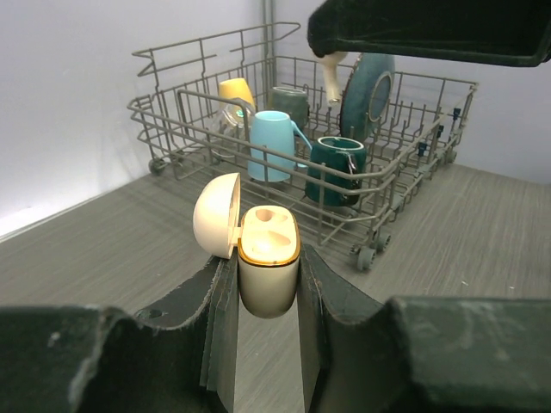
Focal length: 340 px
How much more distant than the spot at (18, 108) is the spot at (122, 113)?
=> 0.136 m
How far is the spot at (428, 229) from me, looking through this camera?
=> 0.525 m
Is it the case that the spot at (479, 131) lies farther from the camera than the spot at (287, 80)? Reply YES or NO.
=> NO
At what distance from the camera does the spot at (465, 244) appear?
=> 0.496 m
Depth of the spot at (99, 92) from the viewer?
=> 0.613 m
